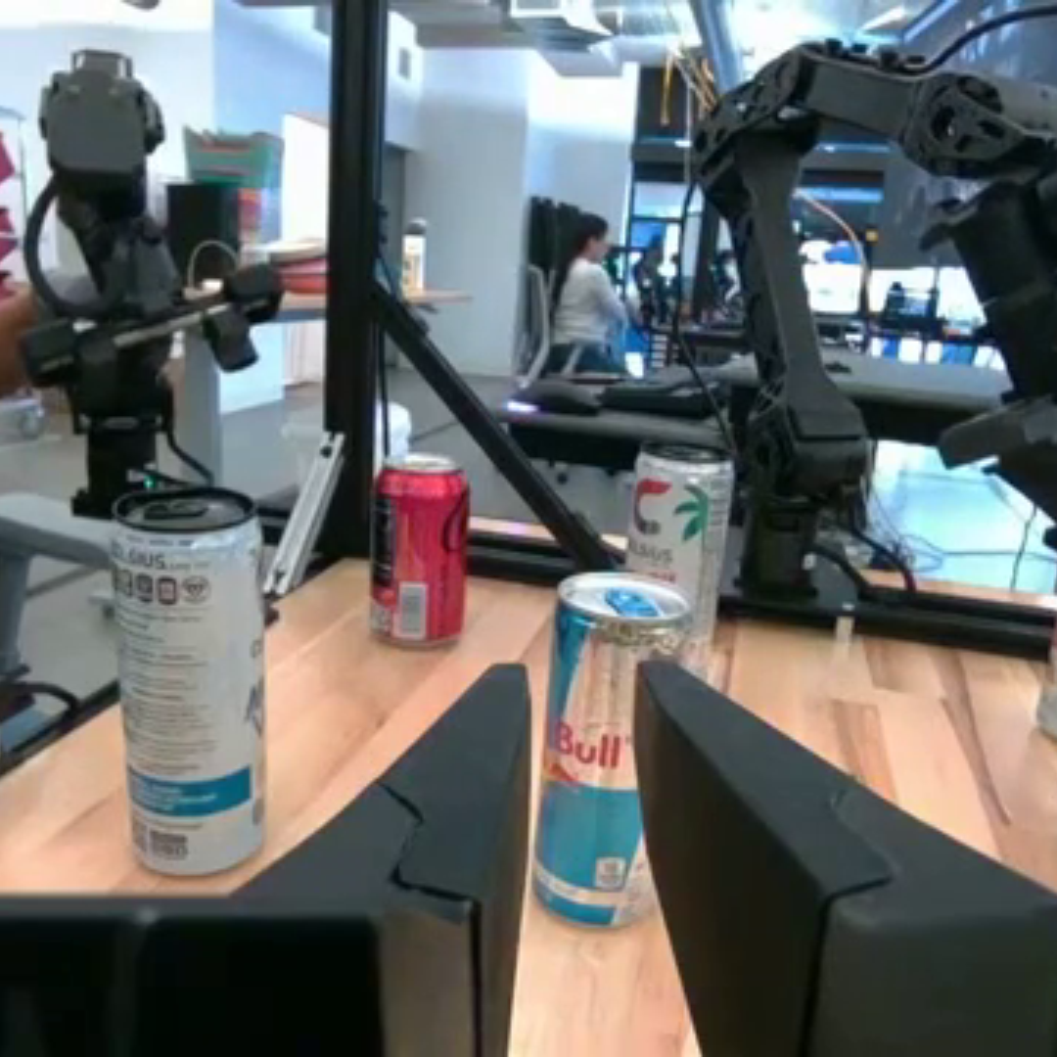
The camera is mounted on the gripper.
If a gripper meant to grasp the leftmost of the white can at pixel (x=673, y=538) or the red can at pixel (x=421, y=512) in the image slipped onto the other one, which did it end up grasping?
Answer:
The white can.
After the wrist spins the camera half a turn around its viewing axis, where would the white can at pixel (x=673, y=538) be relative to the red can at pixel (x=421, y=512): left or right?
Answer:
Left.
